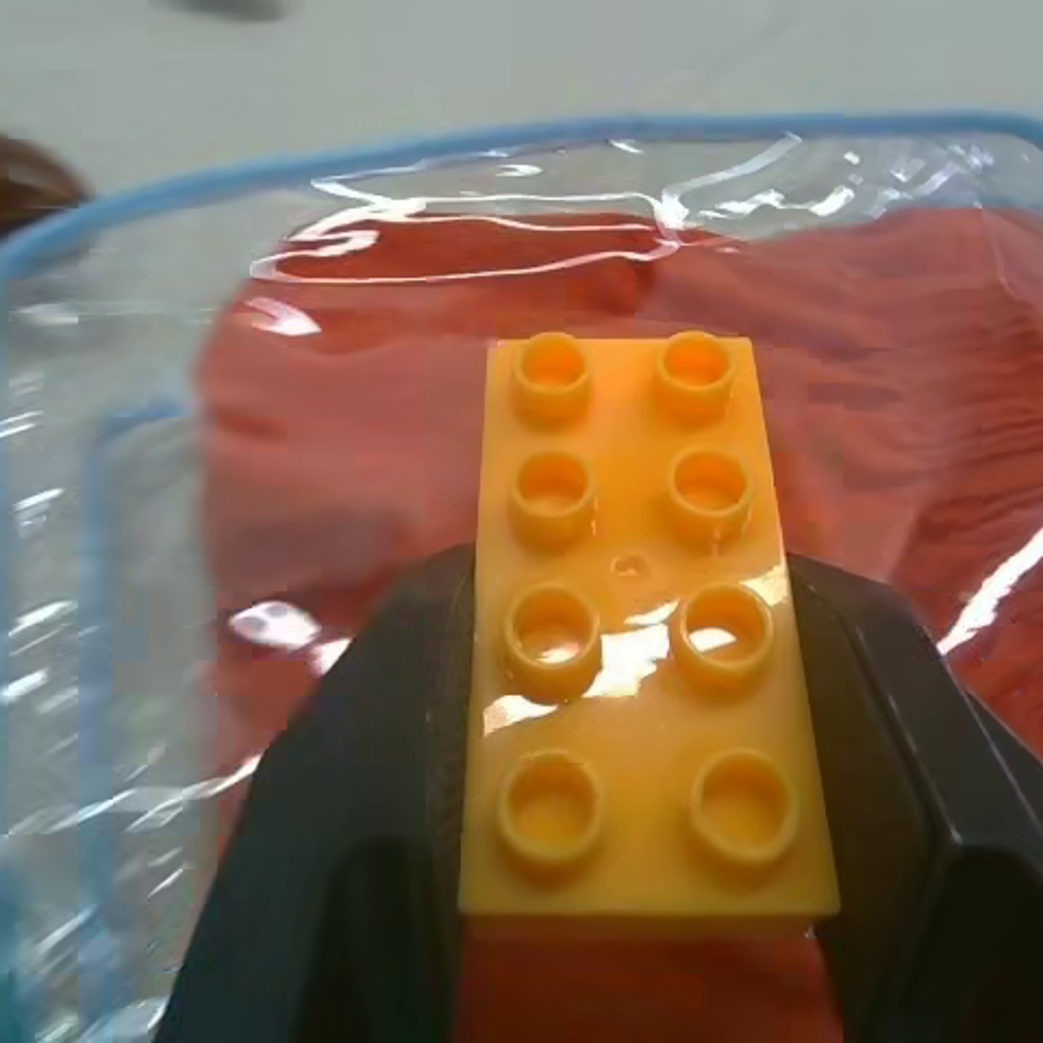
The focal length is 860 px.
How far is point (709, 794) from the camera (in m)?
0.07
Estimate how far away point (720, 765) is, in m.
0.07
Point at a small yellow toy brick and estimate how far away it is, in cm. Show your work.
Location: (637, 718)
Edges: (476, 632), (796, 632)
Size in the image = 796 - 476 = 320 px
Physical size ≈ 3.1 cm
Distance from the camera = focal length · physical size / size in the image = 860 · 3.1 / 320 = 8.3 cm
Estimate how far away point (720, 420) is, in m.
0.10
